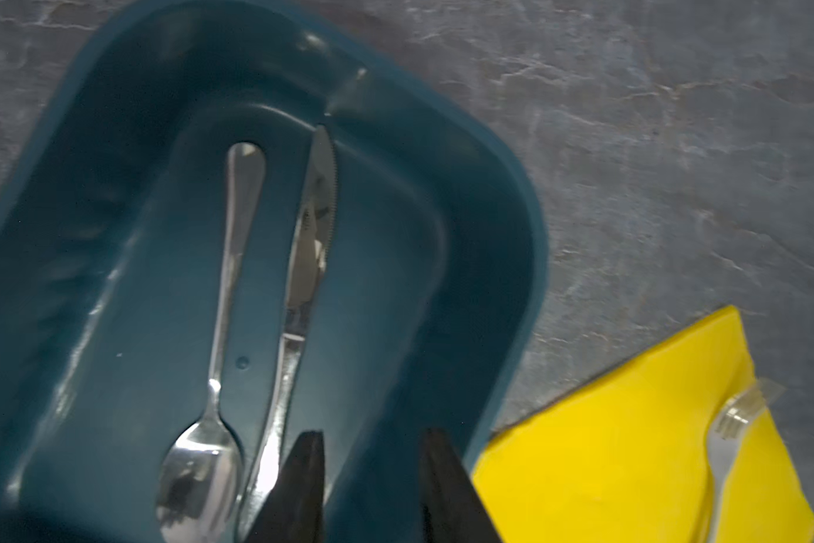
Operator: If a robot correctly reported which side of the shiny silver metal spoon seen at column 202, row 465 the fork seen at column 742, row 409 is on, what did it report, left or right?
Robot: Right
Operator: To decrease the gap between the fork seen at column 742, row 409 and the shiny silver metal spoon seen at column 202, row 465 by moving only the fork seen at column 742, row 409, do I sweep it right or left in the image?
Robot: Left
